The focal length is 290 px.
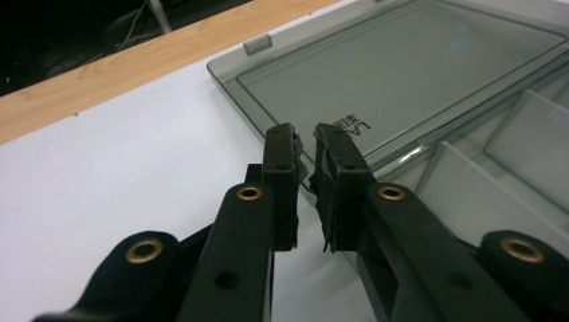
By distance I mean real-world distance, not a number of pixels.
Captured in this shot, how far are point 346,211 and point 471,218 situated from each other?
0.207 ft

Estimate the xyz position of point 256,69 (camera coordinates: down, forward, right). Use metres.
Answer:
(-0.067, 0.211, -0.020)

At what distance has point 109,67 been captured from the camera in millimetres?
272

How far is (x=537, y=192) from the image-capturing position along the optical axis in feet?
0.445

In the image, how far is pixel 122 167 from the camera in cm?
17.3

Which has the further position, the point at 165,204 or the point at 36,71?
the point at 36,71

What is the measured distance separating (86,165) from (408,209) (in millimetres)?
184

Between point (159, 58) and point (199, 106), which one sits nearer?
point (199, 106)

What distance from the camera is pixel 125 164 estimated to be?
17.3 centimetres

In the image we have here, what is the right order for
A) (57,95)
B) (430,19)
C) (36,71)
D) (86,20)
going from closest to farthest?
(430,19), (57,95), (86,20), (36,71)

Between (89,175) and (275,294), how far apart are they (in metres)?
0.131

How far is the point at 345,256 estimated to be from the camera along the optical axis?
5.06 inches

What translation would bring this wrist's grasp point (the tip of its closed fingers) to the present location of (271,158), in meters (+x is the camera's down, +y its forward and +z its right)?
(0.004, -0.019, -0.009)

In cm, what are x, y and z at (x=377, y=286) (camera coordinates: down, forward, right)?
(3.2, 7.4, 2.4)

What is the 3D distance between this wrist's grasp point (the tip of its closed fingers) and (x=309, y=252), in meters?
0.053

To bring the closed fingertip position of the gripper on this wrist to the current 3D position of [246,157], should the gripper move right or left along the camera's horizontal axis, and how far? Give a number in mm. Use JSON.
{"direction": "left", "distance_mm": 27}

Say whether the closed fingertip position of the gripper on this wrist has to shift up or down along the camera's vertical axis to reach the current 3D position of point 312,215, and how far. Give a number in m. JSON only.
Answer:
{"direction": "down", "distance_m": 0.031}

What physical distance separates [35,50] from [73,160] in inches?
68.60

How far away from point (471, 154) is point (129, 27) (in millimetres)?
1874

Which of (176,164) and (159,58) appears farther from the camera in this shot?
(159,58)

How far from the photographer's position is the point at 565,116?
0.112m

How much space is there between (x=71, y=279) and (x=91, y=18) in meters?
1.410

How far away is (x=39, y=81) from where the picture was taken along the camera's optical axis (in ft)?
4.301

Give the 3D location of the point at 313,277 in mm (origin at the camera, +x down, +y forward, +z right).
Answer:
(50, 126, 12)

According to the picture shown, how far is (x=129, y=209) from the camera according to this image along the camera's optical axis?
154mm

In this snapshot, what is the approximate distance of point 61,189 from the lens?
0.167 meters

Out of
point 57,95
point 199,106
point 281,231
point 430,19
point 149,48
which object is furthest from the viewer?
point 149,48
